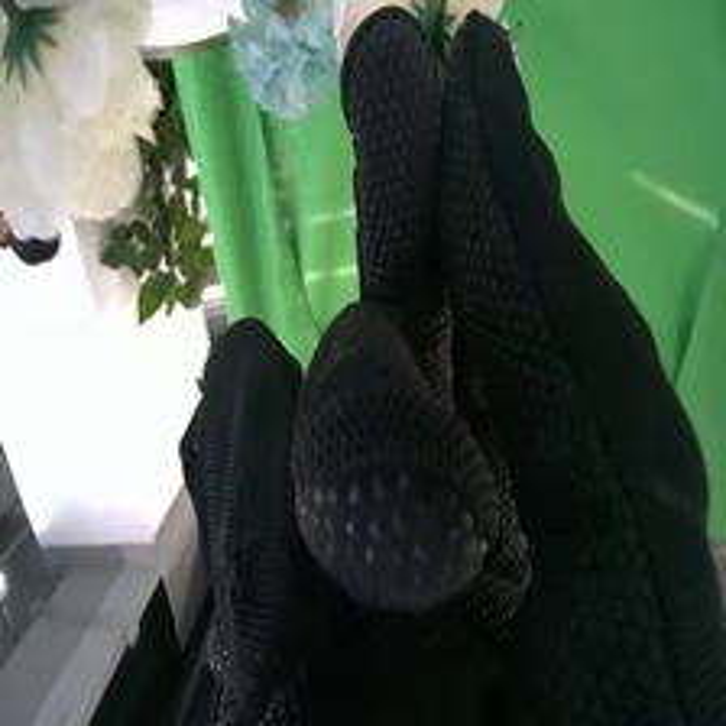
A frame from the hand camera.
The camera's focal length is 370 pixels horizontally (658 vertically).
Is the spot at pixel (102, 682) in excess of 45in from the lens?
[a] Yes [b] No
a
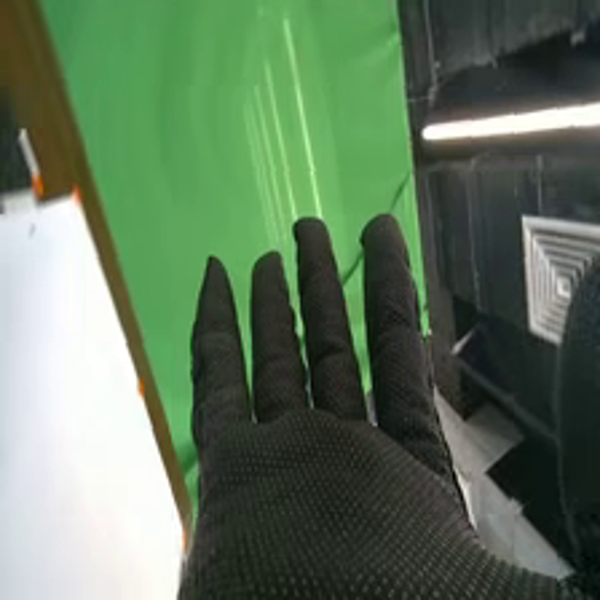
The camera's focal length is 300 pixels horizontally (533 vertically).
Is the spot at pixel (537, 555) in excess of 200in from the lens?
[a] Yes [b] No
b
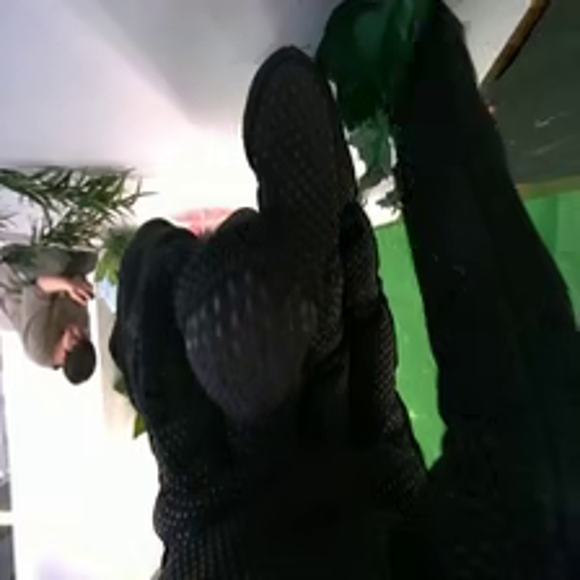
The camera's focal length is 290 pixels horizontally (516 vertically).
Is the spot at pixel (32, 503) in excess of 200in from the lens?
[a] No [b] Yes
a
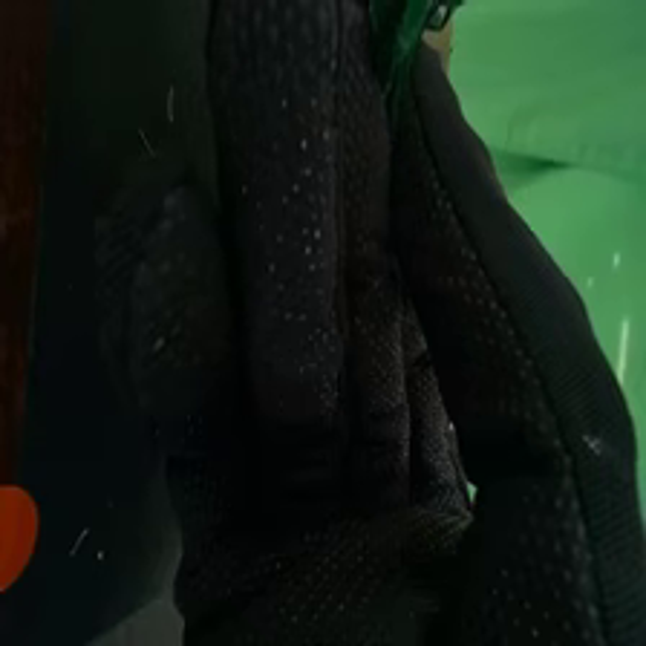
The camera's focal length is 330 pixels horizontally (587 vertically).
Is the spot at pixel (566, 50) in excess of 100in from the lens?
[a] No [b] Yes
a
